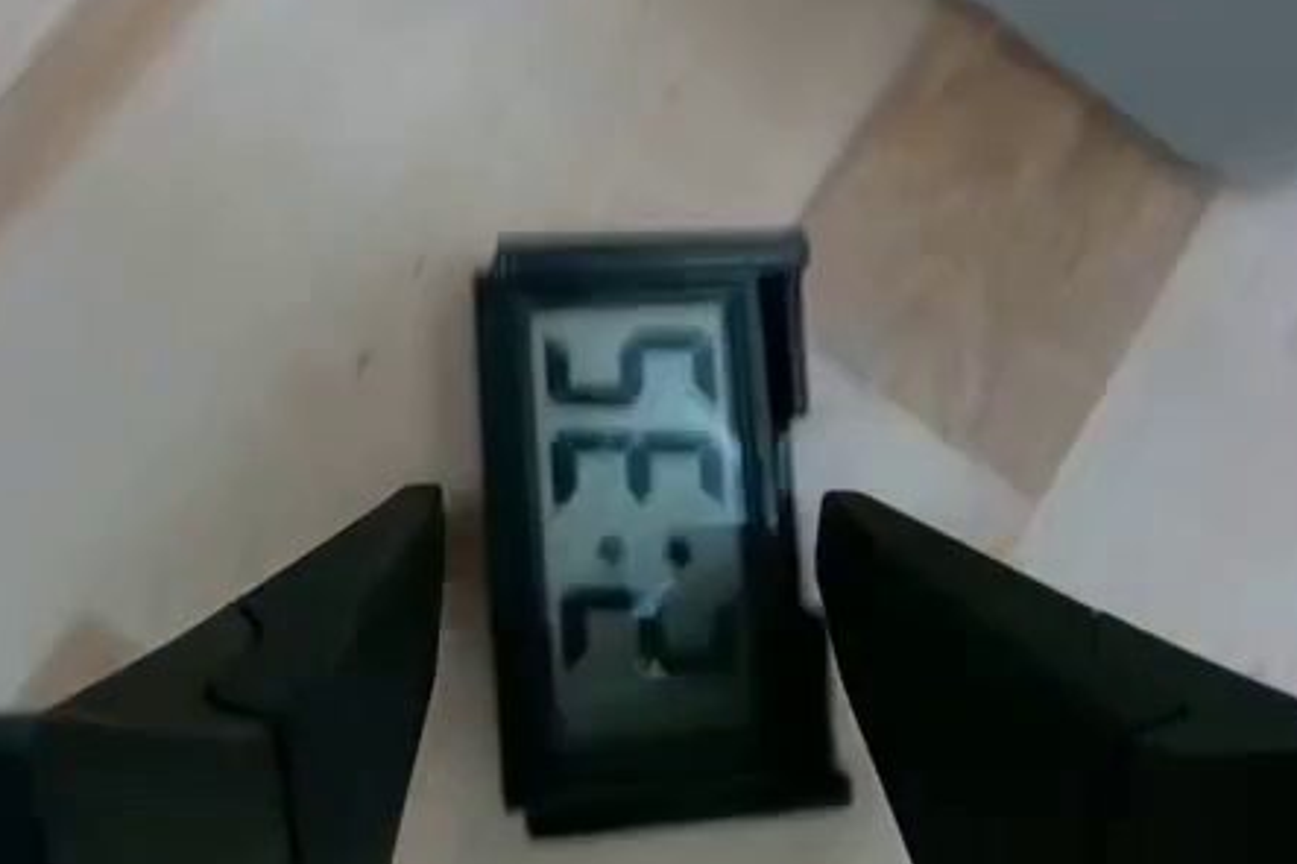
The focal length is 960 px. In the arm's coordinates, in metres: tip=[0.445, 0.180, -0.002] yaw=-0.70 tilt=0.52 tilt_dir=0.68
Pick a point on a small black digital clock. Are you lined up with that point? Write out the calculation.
Small black digital clock: at (654, 522)
Where the gripper would land: (639, 526)
Error right in the picture ≈ 0.001 m
Error up in the picture ≈ 0.001 m
Picture right, in the arm's axes = (cos(yaw), sin(yaw)) = (cos(-0.70), sin(-0.70)) = (0.765, -0.644)
Picture up, in the arm's axes = (-sin(yaw), cos(yaw)) = (0.644, 0.765)
Move = error right × picture right + error up × picture up = 0.001 × (0.765, -0.644) + 0.001 × (0.644, 0.765) = (0.001, 0.000) m
Target = tip + move = (0.445, 0.180) + (0.001, 0.000) = (0.446, 0.180) m
Length of the move = √(0.001² + 0.000²) = 0.001 m
Lined up (within 0.02 m)? 0.001 < 0.02, so yes
